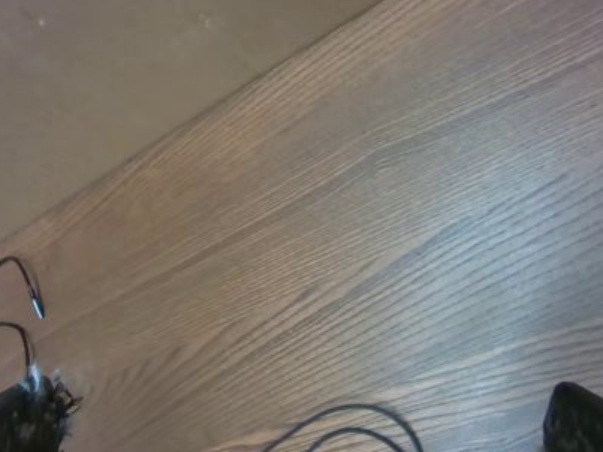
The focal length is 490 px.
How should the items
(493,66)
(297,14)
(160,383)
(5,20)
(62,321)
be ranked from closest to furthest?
(5,20) < (493,66) < (297,14) < (160,383) < (62,321)

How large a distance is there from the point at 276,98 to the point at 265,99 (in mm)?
14

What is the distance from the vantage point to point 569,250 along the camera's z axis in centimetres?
42.0

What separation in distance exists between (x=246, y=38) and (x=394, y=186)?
0.225 m

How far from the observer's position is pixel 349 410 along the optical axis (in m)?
0.483

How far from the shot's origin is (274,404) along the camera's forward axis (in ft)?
1.698

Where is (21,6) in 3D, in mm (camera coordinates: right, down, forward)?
(-232, -182, 405)

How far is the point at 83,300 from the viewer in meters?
0.656

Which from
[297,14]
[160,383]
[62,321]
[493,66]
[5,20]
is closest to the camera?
[5,20]

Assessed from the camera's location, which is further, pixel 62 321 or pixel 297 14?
pixel 62 321

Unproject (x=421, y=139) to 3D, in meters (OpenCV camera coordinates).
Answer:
(0.122, -0.087, 0.491)

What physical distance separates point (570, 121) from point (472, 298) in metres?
0.184

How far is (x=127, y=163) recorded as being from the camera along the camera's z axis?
65.7cm

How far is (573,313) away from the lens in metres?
0.412

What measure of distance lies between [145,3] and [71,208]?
13.97 inches

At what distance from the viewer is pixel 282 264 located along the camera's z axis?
53.8 cm

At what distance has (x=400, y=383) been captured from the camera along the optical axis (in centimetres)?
46.5

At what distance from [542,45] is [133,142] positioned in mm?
479

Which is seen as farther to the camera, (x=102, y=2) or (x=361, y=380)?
(x=361, y=380)

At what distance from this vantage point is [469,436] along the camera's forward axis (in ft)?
1.419

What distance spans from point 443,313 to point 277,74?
1.087ft

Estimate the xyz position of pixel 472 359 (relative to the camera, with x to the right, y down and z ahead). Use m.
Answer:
(0.157, 0.123, 0.441)

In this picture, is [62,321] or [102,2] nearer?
[102,2]
